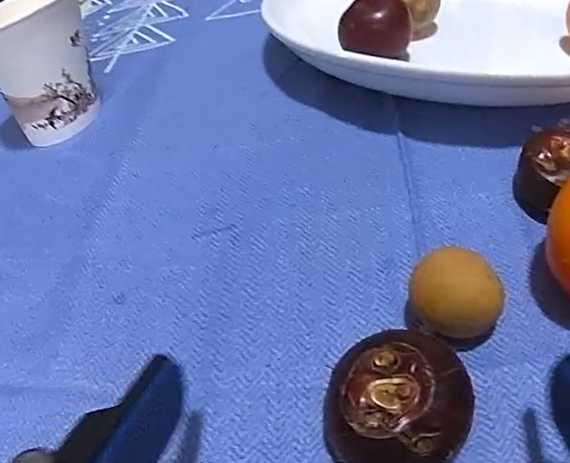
**the depth at the spot at pixel [138, 138]?
A: 98 millimetres
B: 158 millimetres
C: 256 millimetres**
C

**I need to know which of the spot at pixel [104, 123] and the spot at pixel [221, 183] is farther from the camera.
A: the spot at pixel [104, 123]
B: the spot at pixel [221, 183]**
A

**Compare the depth of the spot at pixel [43, 206] and the spot at pixel [508, 226]. Which is farther?
A: the spot at pixel [508, 226]
B: the spot at pixel [43, 206]**
B

**Depth of the spot at pixel [545, 283] from the viewer?
A: 671 millimetres
B: 248 millimetres
C: 151 millimetres
D: 408 millimetres**
C

**Give the 3D distance separating the spot at pixel [221, 183] and the spot at pixel [104, 123].
A: 109 millimetres
B: 50 millimetres**
A

**Please report the distance between the lens and the spot at pixel [148, 417].
A: 165 millimetres
B: 96 millimetres**
B

